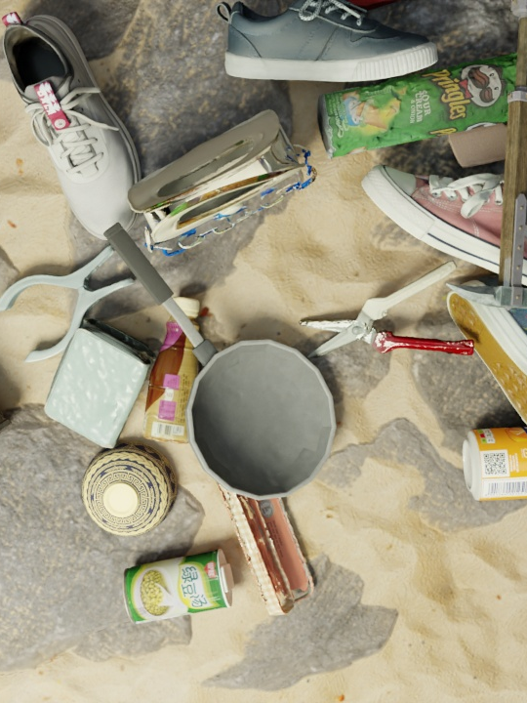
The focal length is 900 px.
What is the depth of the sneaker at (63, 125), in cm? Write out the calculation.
Edges: (26, 20), (128, 228)
True span across the line of sight: about 25.3 cm
Apparent span = sqrt((128 - 26)^2 + (228 - 20)^2) = 232 px
Depth = focal length * true span / apparent span = 900 * 25.3 / 232 = 98.1 cm
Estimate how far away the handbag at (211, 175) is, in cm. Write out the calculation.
Edges: (145, 241), (309, 152)
True span across the line of sight: about 19.5 cm
Apparent span = sqrt((309 - 145)^2 + (241 - 152)^2) = 187 px
Depth = focal length * true span / apparent span = 900 * 19.5 / 187 = 93.9 cm
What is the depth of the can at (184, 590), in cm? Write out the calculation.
Edges: (124, 596), (231, 575)
True span across the line of sight: about 12.7 cm
Apparent span = sqrt((231 - 124)^2 + (596 - 575)^2) = 109 px
Depth = focal length * true span / apparent span = 900 * 12.7 / 109 = 104.9 cm
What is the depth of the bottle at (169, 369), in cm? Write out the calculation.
Edges: (186, 297), (162, 442)
True span across the line of sight: about 16.9 cm
Apparent span = sqrt((186 - 162)^2 + (442 - 297)^2) = 147 px
Depth = focal length * true span / apparent span = 900 * 16.9 / 147 = 103.5 cm
